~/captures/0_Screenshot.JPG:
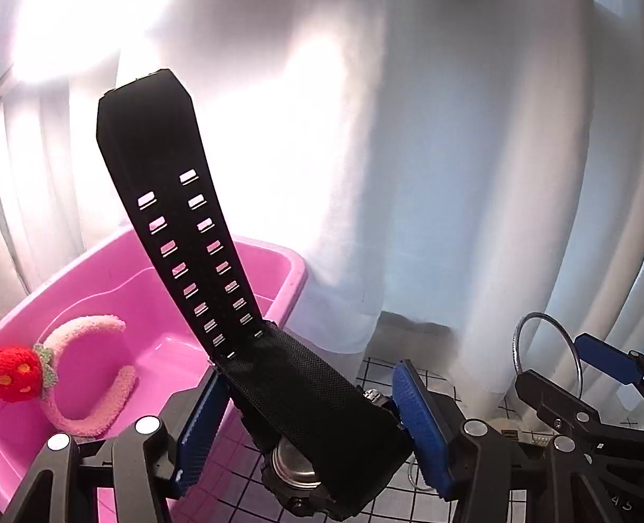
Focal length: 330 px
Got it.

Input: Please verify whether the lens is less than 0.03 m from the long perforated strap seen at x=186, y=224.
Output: No
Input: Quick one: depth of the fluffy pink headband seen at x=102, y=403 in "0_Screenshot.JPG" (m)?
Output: 0.318 m
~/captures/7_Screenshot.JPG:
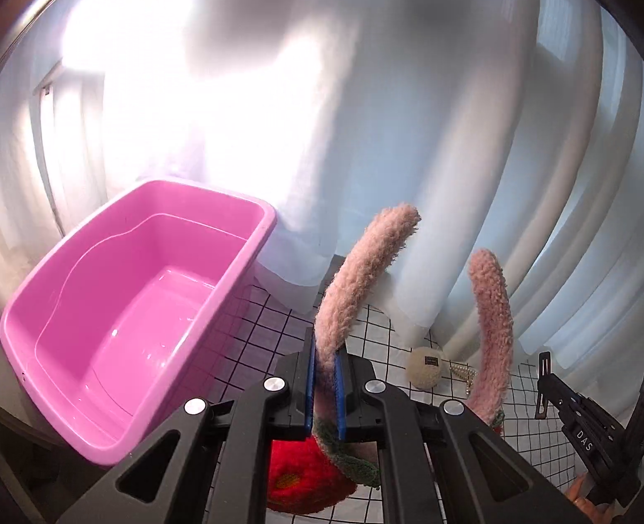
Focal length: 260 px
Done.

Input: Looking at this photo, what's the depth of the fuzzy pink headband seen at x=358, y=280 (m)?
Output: 0.102 m
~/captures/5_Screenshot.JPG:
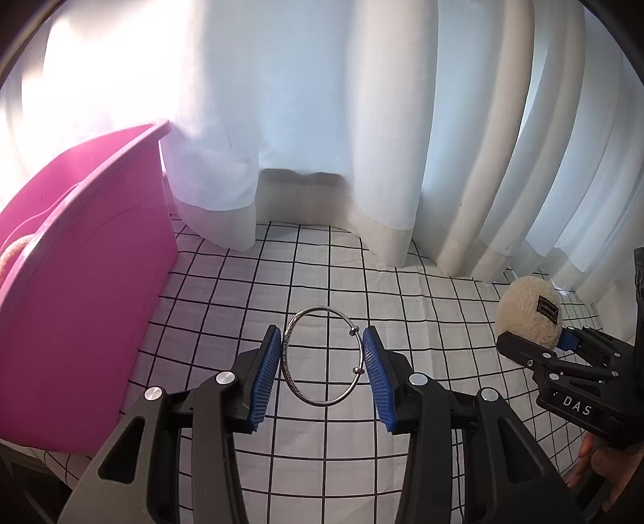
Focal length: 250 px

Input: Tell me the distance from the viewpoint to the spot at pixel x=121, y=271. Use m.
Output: 0.172 m
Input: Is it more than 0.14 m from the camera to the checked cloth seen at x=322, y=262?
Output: Yes
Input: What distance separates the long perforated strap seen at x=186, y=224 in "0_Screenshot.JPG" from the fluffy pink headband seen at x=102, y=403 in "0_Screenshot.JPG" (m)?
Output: 0.392 m
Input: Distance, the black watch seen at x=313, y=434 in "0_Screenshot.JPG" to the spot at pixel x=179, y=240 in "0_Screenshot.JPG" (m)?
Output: 0.067 m
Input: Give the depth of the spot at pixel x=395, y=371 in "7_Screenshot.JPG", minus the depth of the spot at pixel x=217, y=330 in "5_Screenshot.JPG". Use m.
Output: 0.147 m
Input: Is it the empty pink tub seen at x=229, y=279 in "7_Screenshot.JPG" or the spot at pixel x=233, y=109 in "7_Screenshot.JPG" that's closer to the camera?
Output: The empty pink tub seen at x=229, y=279 in "7_Screenshot.JPG"
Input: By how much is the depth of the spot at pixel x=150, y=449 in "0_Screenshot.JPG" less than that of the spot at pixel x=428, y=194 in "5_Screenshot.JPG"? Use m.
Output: 0.259 m
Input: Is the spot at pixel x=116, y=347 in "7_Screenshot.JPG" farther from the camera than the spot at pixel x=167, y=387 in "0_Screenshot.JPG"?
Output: No
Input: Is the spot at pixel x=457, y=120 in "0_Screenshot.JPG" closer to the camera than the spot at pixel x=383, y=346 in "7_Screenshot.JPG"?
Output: Yes
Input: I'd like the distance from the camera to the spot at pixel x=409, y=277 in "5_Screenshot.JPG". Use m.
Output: 0.332 m
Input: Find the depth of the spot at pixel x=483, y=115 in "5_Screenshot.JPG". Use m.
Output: 0.185 m
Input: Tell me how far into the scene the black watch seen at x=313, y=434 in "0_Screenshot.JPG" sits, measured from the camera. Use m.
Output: 0.084 m
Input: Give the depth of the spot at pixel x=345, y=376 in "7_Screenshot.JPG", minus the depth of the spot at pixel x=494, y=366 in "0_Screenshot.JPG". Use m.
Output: -0.249 m
